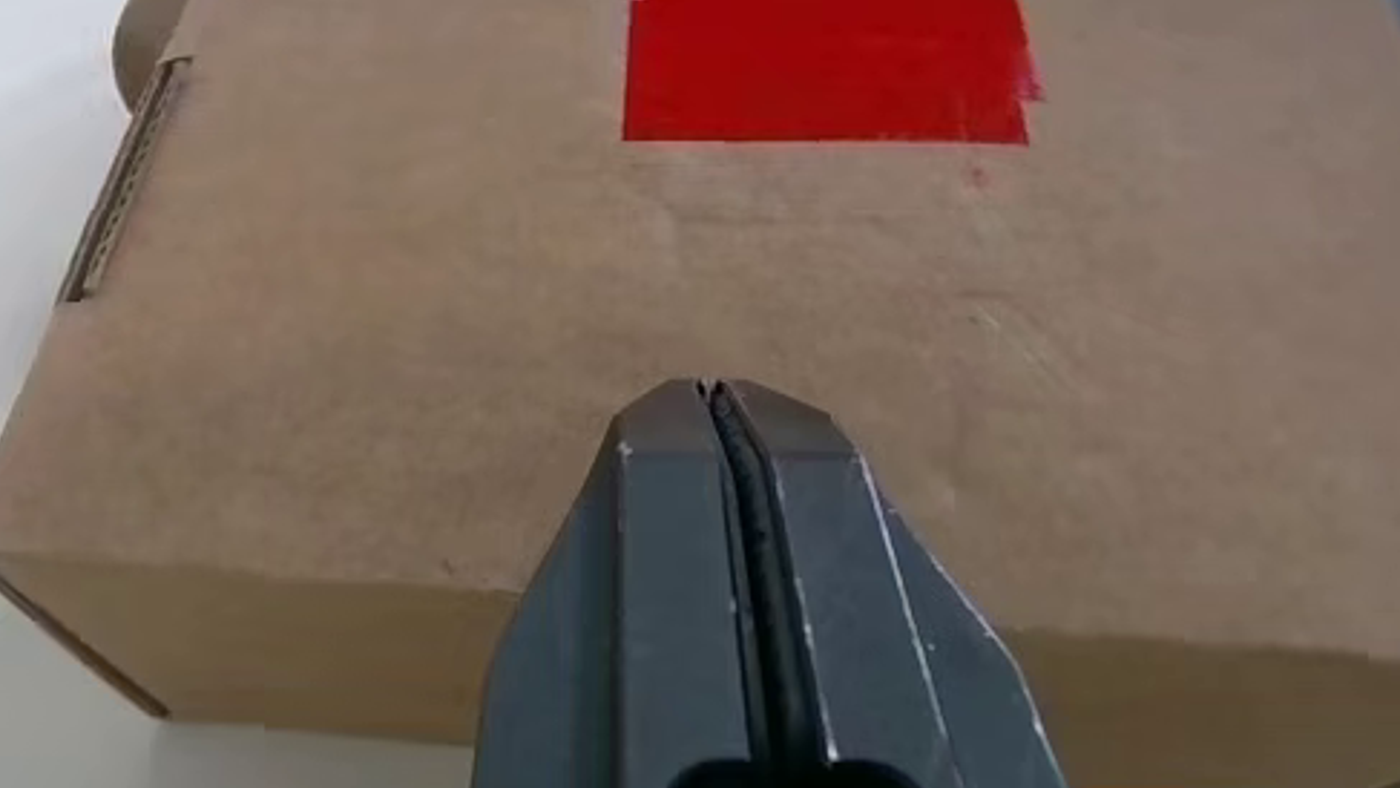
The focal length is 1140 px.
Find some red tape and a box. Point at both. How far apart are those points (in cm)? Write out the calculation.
Red tape: pixel (783, 30), depth ≈ 13.4 cm
Box: pixel (1180, 363), depth ≈ 10.8 cm
Difference in the image plane ≈ 5.2 cm
Depth difference = 13.4 − 10.8 = 2.6 cm
Total distance = √(difference in the image plane² + depth difference²) = √(5.2² + 2.6²) = 5.8 cm
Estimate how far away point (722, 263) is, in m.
0.115
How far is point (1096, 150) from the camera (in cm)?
12.4
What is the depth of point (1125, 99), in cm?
12.9
